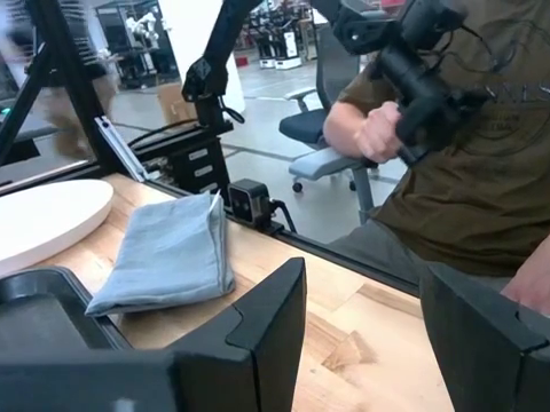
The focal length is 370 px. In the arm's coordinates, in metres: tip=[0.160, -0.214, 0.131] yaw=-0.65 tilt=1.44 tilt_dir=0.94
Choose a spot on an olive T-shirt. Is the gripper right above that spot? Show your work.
Olive T-shirt: pixel (482, 222)
Where the gripper would land: below the picture
Error right in the picture ~ 0.170 m
Error up in the picture ~ 0.340 m
Picture right, in the arm's axes = (cos(yaw), sin(yaw)) = (cos(-0.65), sin(-0.65)) = (0.796, -0.605)
Picture up, in the arm's axes = (-sin(yaw), cos(yaw)) = (0.605, 0.796)
Move = error right * picture right + error up * picture up = 0.170 * (0.796, -0.605) + 0.340 * (0.605, 0.796) = (0.341, 0.168) m
New position = tip + move = (0.160, -0.214) + (0.341, 0.168) = (0.501, -0.046) m
Length of the move = sqrt(0.341**2 + 0.168**2) = 0.380 m
Lined up (within 0.02 m)? 0.380 >= 0.02, so no
